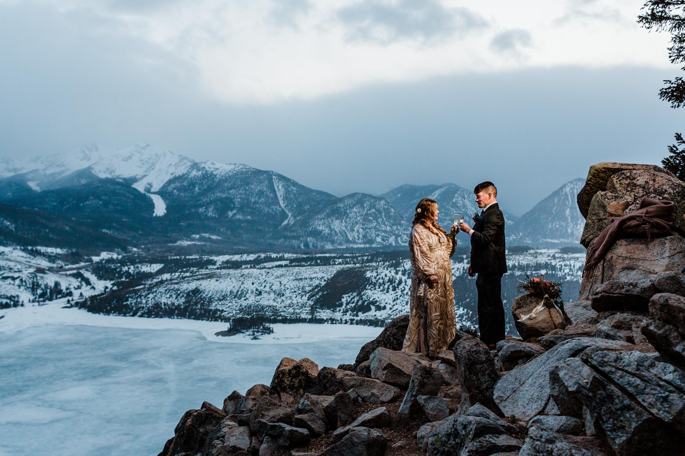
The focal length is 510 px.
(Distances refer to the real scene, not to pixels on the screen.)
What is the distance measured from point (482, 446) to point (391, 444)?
106 inches

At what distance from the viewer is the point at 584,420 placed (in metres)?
5.33

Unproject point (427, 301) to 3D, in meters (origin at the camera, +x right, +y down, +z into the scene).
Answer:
(1.92, 1.65, 11.40)

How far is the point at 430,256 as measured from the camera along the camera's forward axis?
37.0 feet

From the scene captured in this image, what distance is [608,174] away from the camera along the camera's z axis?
15211 millimetres

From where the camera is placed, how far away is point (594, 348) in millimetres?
5340

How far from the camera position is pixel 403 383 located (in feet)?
33.8

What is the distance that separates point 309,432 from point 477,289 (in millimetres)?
4490

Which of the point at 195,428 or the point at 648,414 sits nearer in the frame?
the point at 648,414

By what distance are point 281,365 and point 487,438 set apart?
9088 mm

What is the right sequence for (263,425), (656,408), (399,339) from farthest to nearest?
(399,339) → (263,425) → (656,408)

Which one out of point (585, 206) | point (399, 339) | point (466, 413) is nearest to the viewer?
point (466, 413)

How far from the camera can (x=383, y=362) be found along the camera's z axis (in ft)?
34.4

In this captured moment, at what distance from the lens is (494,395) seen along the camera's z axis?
7.81 metres

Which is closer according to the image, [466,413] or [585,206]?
[466,413]

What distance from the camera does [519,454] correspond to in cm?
487

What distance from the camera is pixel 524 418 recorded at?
265 inches

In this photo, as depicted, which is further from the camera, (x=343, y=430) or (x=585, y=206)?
(x=585, y=206)

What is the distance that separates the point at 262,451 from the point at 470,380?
4.30 metres

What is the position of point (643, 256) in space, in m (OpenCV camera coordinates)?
(7.40, 0.69, 12.45)

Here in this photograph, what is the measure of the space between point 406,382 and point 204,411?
6.94 metres

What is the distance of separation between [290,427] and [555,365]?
5188 mm

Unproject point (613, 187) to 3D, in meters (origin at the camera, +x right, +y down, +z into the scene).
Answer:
(7.90, -1.17, 14.76)
